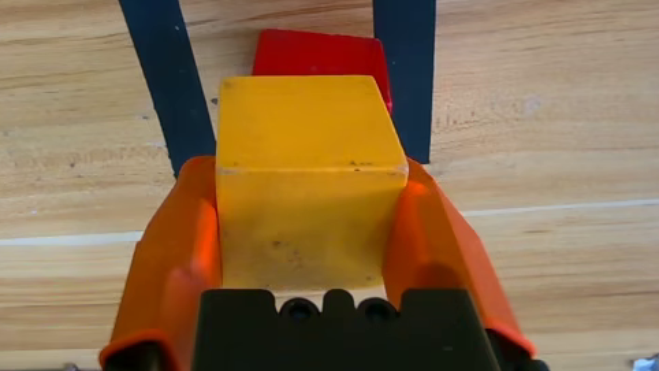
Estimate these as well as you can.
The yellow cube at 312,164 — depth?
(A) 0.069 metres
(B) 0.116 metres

(B) 0.116 metres

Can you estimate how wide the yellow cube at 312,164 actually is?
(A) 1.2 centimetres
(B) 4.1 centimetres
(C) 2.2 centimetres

(B) 4.1 centimetres

